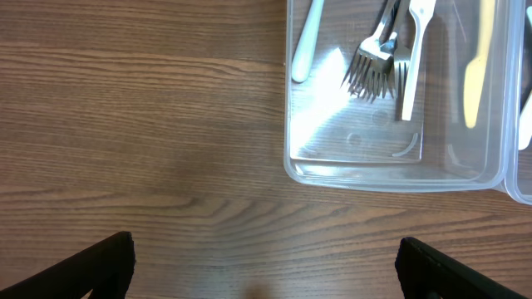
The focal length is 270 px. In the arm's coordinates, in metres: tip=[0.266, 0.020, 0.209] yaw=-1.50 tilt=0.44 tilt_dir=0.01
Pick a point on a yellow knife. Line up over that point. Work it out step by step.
Yellow knife: at (475, 71)
Where the gripper would land: (260, 176)
Offset right in the image ≈ 0.252 m
Offset up in the image ≈ 0.128 m
Image right, in the arm's axes = (cos(yaw), sin(yaw)) = (cos(-1.50), sin(-1.50)) = (0.071, -0.997)
Image up, in the arm's axes = (-sin(yaw), cos(yaw)) = (0.997, 0.071)
Move = offset right × image right + offset up × image up = 0.252 × (0.071, -0.997) + 0.128 × (0.997, 0.071) = (0.146, -0.242) m
Target = tip + move = (0.266, 0.020) + (0.146, -0.242) = (0.412, -0.222) m
Length of the move = √(0.146² + (-0.242)²) = 0.283 m
Lined up before the move (within 0.02 m)? 0.283 ≥ 0.02, so no
